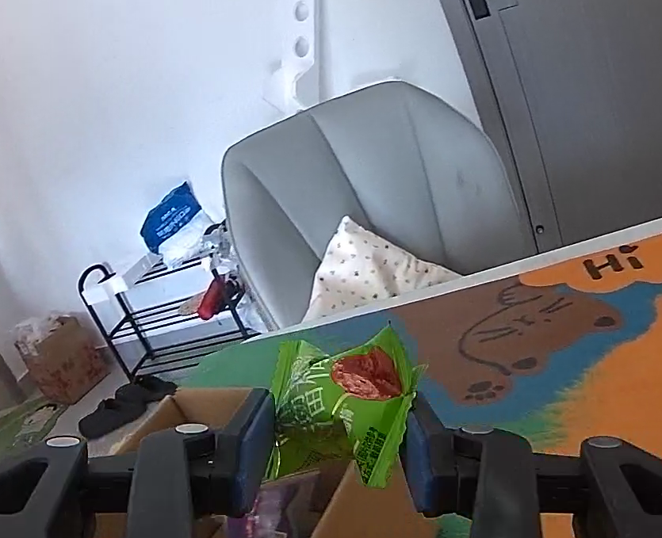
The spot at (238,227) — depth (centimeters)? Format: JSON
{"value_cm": 87.0}

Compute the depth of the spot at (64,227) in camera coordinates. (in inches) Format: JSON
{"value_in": 92.2}

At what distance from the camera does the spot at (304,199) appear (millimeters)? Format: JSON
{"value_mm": 944}

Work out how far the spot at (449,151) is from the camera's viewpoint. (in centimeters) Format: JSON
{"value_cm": 95.5}

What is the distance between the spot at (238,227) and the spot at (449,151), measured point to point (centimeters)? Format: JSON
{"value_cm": 36.8}

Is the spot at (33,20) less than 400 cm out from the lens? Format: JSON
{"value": true}

